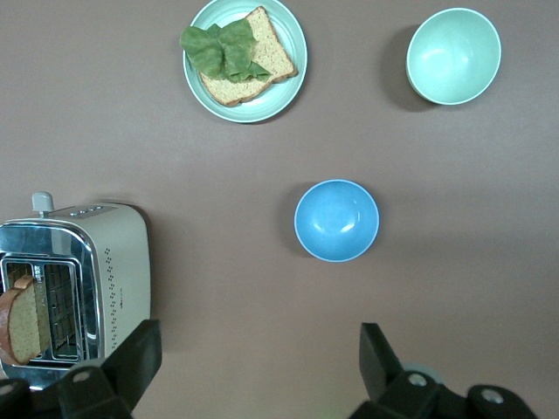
the blue bowl @ (336,213) L/R of the jaws: Right.
forward end effector travel left to the blue bowl @ (336,213): 423 mm.
Wrist camera up/down from the tool axis toward the blue bowl @ (336,213): Up.
